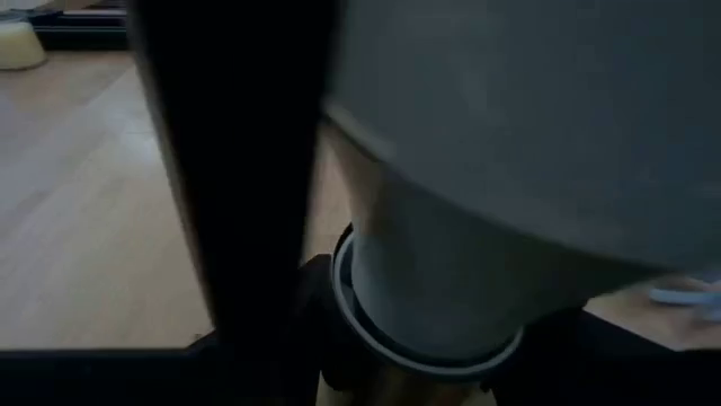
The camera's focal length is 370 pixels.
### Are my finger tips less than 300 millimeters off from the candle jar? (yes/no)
No

